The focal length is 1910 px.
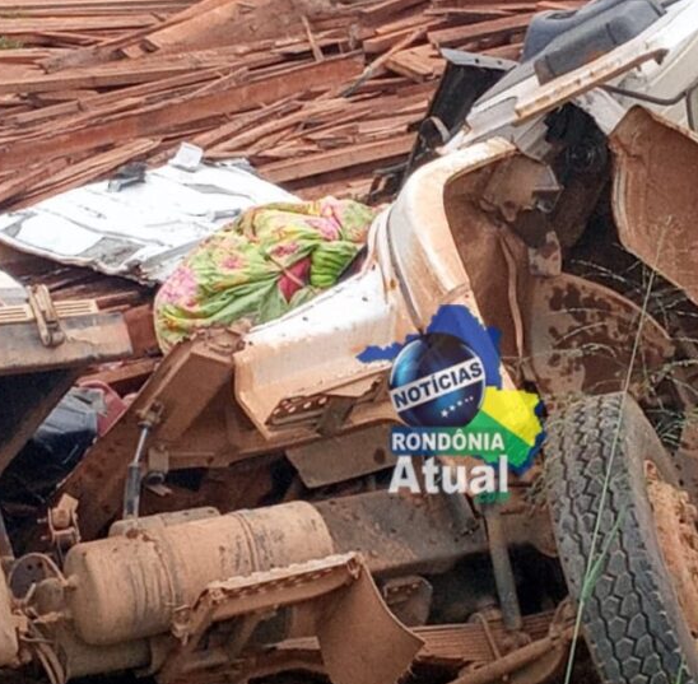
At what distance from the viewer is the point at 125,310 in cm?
751

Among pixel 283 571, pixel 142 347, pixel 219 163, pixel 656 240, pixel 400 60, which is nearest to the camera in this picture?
pixel 283 571

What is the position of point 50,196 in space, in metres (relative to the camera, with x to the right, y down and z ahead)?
(-1.45, -0.70, 9.35)

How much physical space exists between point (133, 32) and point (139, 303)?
5.00 meters

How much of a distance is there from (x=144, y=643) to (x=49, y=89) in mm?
6664

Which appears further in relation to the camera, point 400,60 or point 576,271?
point 400,60

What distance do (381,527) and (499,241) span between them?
1144mm

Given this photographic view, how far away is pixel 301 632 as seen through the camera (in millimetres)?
5086

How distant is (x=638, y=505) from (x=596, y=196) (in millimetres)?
1462

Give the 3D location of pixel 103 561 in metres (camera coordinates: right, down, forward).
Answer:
(-0.62, 0.56, 4.85)

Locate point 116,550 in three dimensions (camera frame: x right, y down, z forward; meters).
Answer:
(-0.60, 0.54, 4.90)

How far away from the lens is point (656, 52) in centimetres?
561

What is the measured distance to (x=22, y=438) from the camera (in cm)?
541

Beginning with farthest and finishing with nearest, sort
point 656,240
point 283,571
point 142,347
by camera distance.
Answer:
point 142,347 > point 656,240 > point 283,571

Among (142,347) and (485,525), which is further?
(142,347)

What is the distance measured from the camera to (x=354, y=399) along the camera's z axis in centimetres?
550

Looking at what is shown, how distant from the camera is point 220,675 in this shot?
5241mm

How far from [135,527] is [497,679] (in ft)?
3.77

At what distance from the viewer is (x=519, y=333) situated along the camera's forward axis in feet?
20.0

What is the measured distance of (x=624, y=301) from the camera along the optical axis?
606cm

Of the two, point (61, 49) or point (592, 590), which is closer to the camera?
point (592, 590)

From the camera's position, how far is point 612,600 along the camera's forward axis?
493 centimetres

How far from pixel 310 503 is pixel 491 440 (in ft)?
1.84
